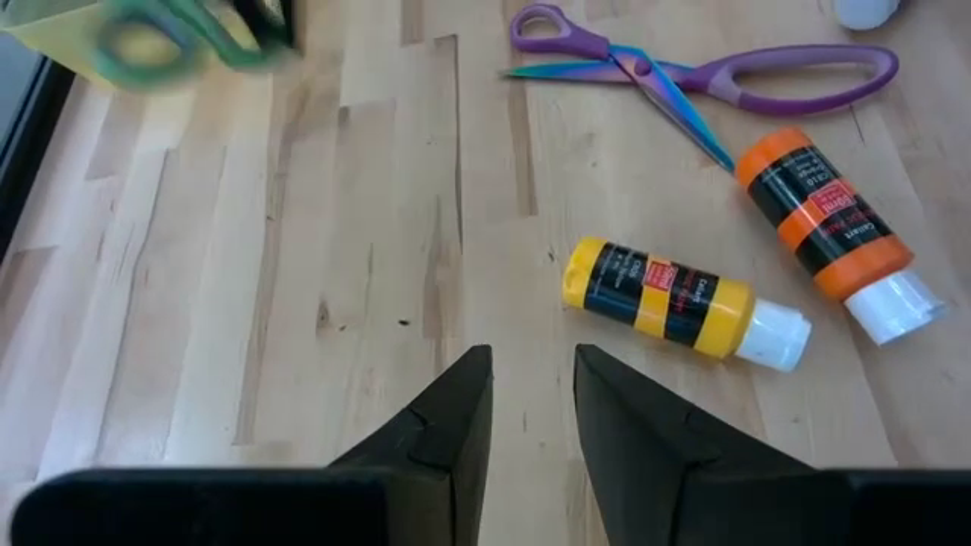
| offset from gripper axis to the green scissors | Left by 0.247 meters / up by 0.110 meters. |
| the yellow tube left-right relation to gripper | Right. |
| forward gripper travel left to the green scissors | 0.307 meters. |
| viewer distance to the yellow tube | 0.201 meters. |
